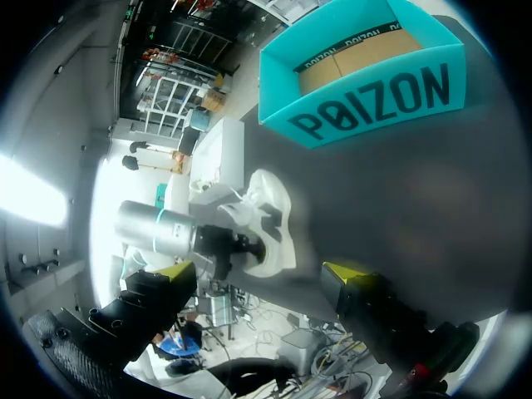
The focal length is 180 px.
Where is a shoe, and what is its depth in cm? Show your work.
Pixel: (263, 208)
Endpoints: (248, 188), (282, 269)
Size in pixels = sqrt((282 - 248)**2 + (269 - 188)**2) = 88 px
True size ~ 22.6 cm
Distance = focal length * true size / size in pixels = 180 * 22.6 / 88 = 46.2 cm
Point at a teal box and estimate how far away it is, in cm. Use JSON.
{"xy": [368, 99], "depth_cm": 20.0}
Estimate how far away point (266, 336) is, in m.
1.448
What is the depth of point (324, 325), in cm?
82.1
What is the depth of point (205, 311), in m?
1.782
